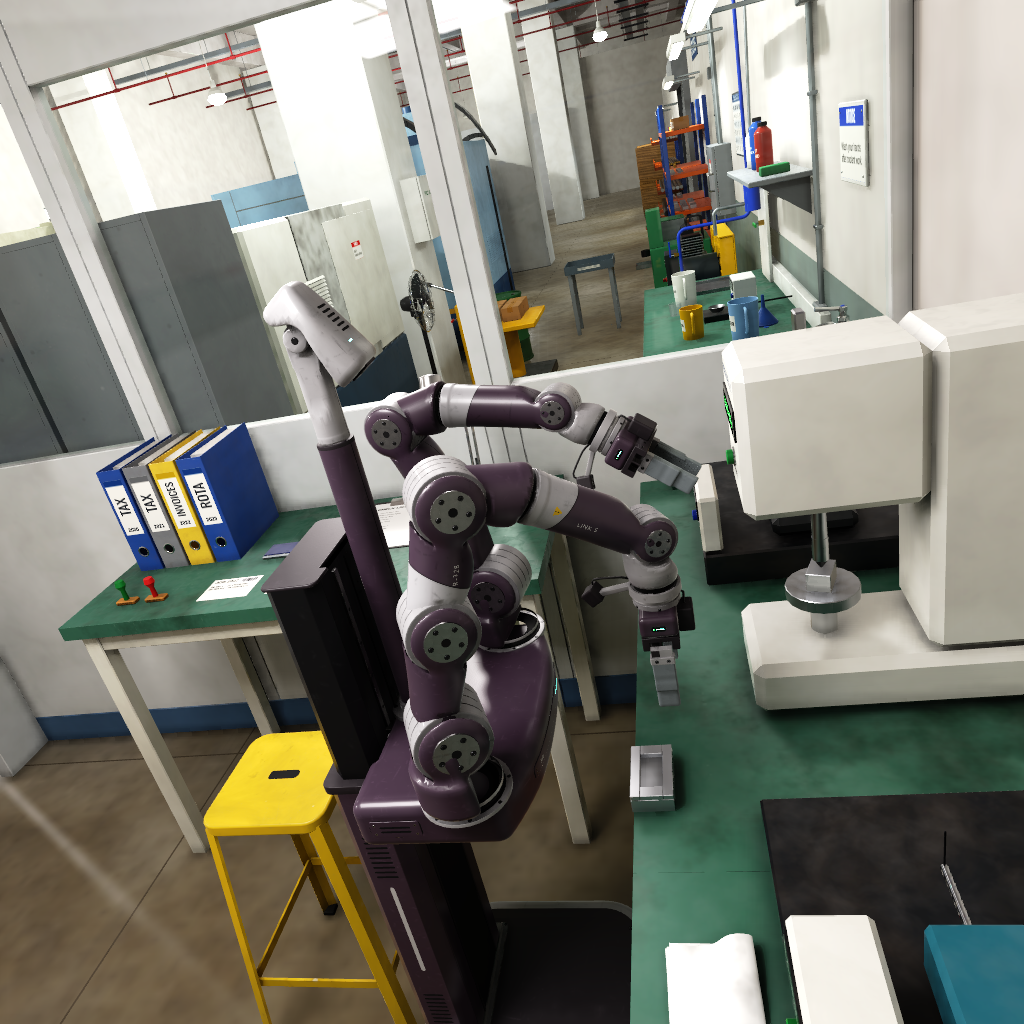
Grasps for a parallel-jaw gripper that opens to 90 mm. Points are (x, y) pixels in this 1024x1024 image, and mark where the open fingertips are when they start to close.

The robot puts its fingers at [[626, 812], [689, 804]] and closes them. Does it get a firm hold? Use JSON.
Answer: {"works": false, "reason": "off_balance"}

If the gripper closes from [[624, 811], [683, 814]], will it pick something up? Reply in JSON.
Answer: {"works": false, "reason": "off_balance"}

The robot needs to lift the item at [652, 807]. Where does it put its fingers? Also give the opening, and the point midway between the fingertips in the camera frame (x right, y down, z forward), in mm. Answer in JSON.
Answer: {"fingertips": [[625, 783], [681, 780]], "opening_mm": 81, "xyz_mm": [204, 391, 1120]}

